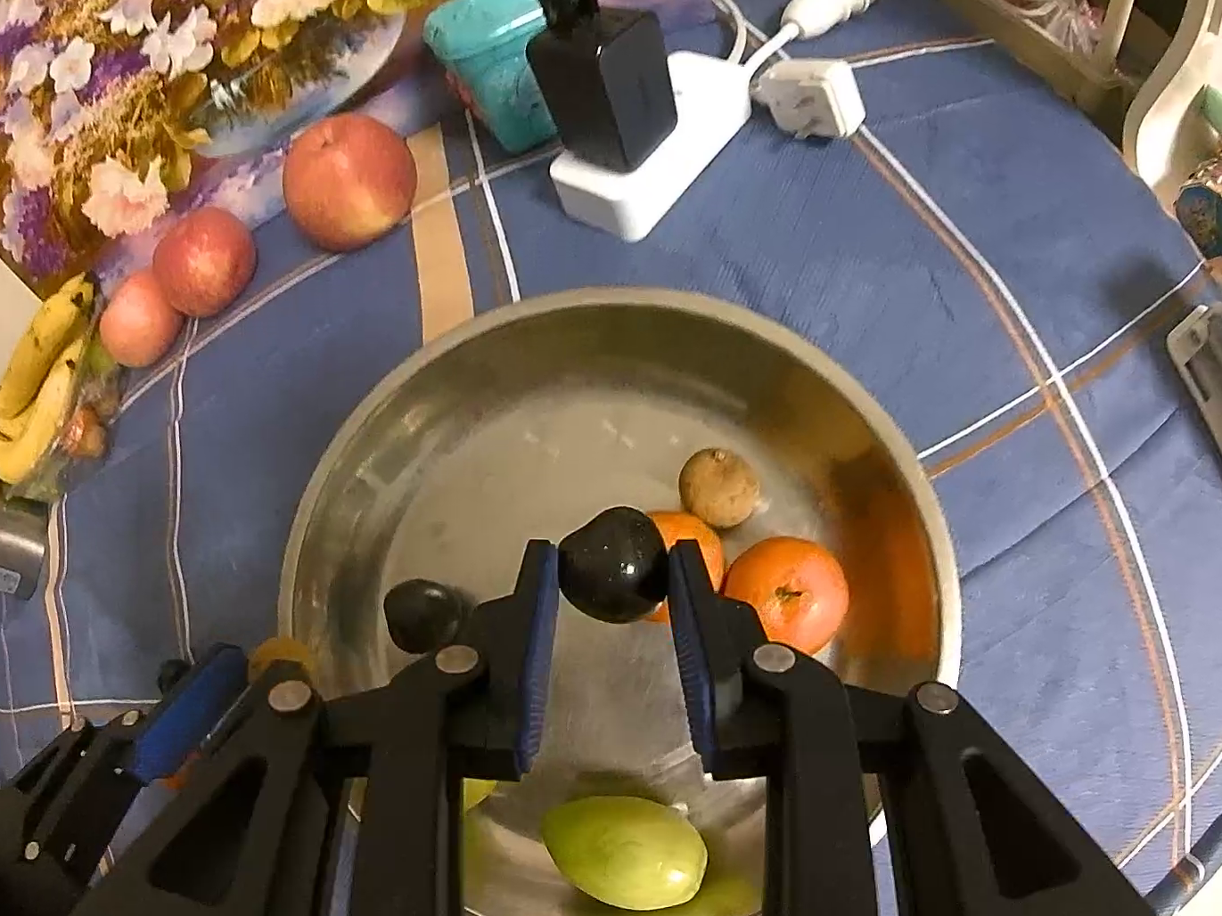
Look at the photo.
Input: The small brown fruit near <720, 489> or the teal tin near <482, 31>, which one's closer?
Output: the small brown fruit
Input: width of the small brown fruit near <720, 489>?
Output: 2.7 centimeters
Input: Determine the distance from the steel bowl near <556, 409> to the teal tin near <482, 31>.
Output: 18.6 centimeters
